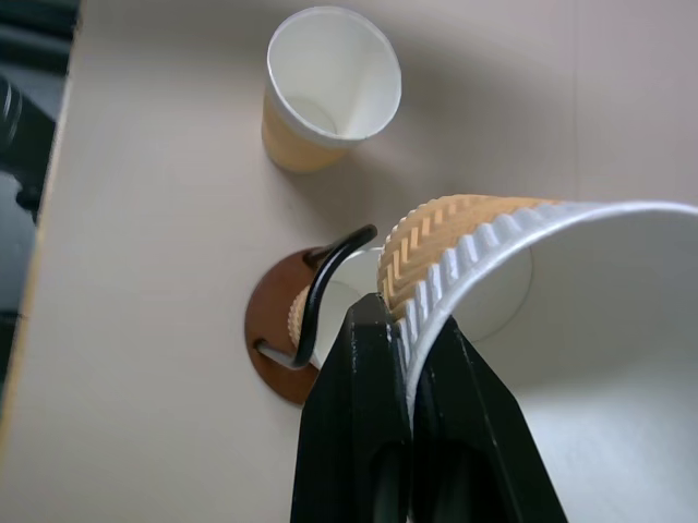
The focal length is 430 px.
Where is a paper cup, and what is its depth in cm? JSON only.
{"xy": [333, 68], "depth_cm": 27.8}
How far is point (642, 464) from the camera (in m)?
0.102
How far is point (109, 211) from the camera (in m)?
0.259
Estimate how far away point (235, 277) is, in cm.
27.8
